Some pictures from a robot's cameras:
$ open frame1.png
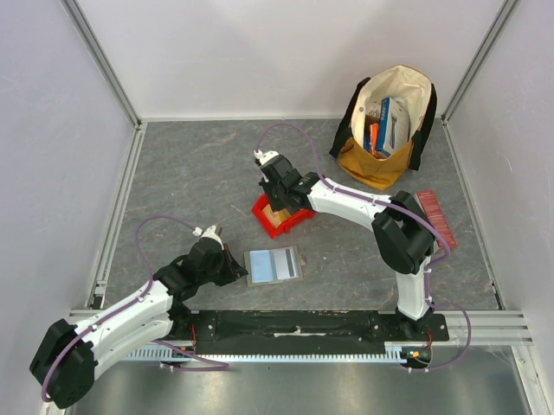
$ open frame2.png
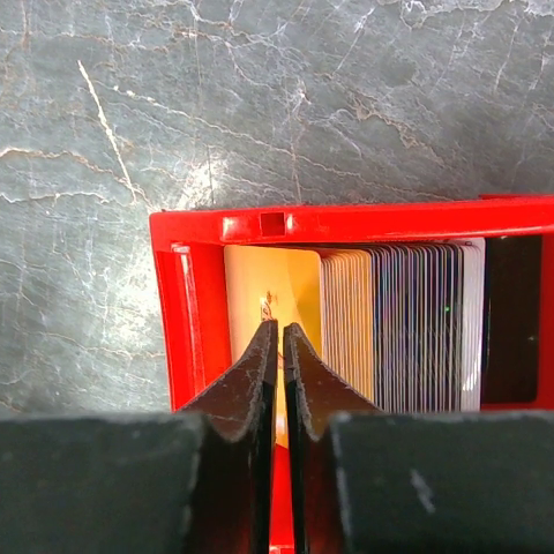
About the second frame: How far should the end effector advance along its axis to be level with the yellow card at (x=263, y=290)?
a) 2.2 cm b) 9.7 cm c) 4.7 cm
a)

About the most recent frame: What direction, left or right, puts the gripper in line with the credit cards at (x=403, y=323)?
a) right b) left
a)

